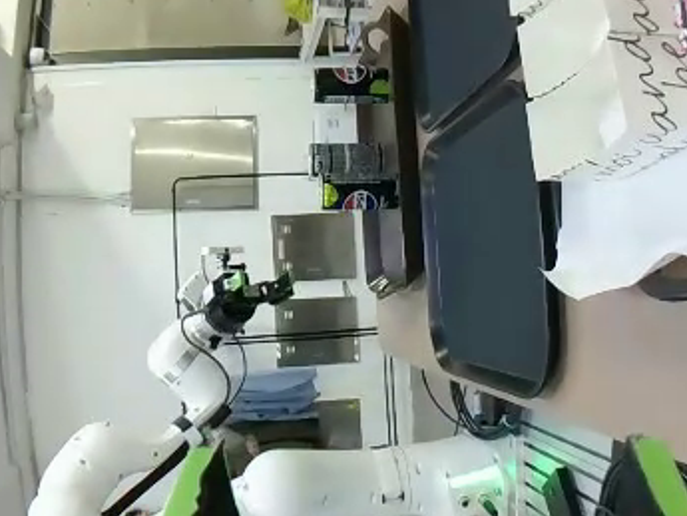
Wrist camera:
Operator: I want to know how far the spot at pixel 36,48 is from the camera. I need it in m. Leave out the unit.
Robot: 3.71
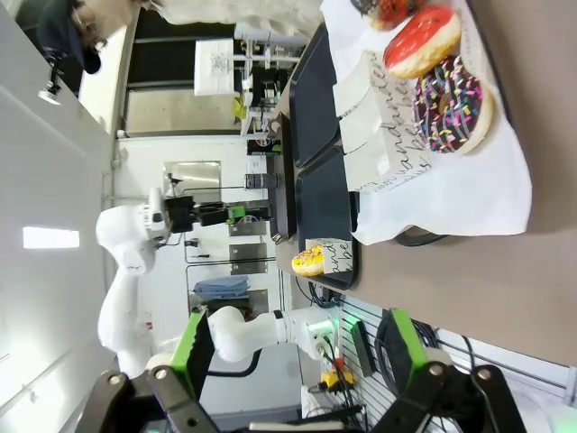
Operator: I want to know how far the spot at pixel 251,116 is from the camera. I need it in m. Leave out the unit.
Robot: 2.53
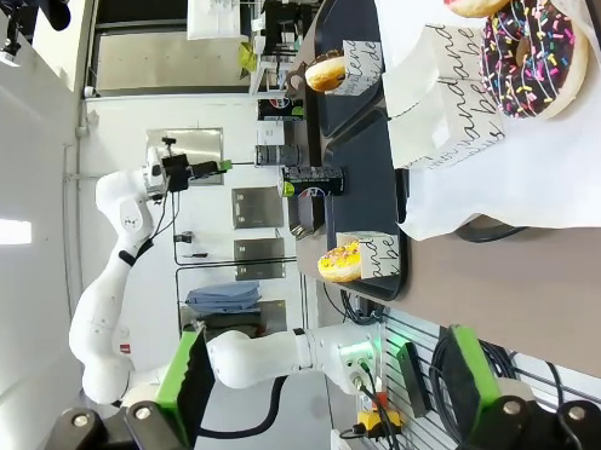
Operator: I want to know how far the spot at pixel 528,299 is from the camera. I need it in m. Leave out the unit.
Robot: 0.32
